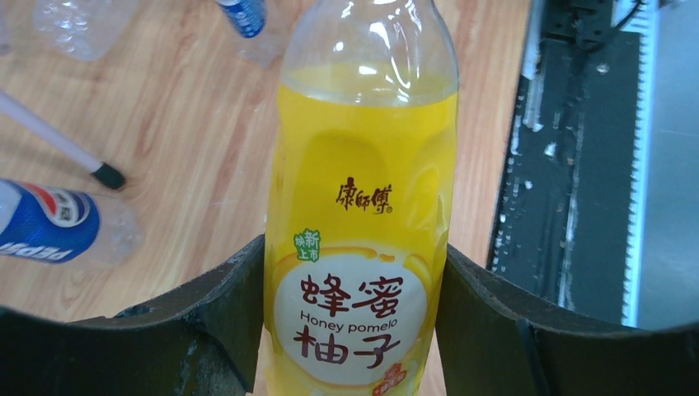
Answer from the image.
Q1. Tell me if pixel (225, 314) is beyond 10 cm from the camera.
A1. nope

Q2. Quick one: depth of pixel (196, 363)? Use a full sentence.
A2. By my estimate, pixel (196, 363) is 6.9 cm from the camera.

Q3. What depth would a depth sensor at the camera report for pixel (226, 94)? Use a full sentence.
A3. From where the picture was taken, pixel (226, 94) is about 37.7 cm away.

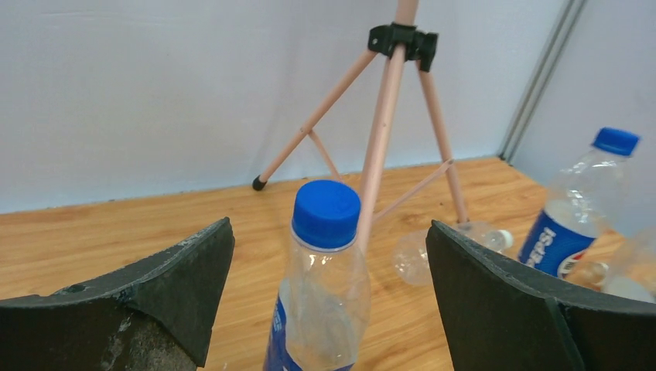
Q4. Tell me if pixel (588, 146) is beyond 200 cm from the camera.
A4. nope

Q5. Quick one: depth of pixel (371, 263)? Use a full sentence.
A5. By my estimate, pixel (371, 263) is 44.5 cm from the camera.

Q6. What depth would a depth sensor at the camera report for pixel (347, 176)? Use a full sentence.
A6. From where the picture was taken, pixel (347, 176) is about 63.3 cm away.

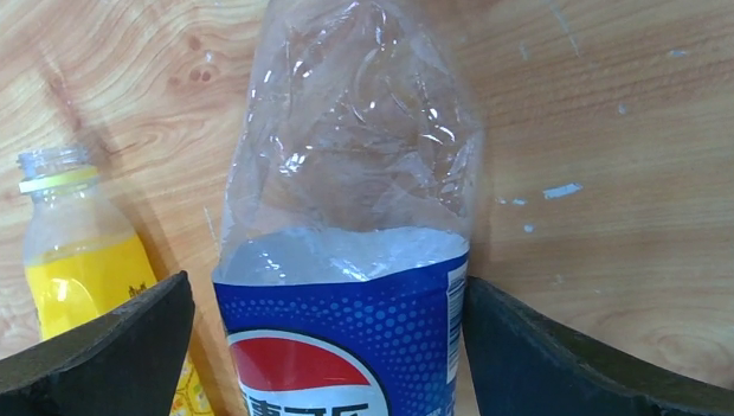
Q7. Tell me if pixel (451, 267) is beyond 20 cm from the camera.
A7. nope

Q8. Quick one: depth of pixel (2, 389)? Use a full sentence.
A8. By my estimate, pixel (2, 389) is 6.4 cm from the camera.

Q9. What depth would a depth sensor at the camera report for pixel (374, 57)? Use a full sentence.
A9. From where the picture was taken, pixel (374, 57) is about 12.9 cm away.

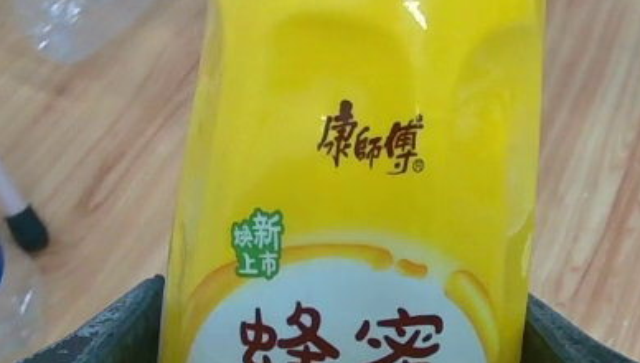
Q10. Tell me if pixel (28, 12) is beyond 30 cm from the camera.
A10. yep

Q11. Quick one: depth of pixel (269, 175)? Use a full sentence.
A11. By my estimate, pixel (269, 175) is 8.9 cm from the camera.

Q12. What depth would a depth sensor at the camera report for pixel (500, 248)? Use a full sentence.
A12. From where the picture was taken, pixel (500, 248) is about 9.8 cm away.

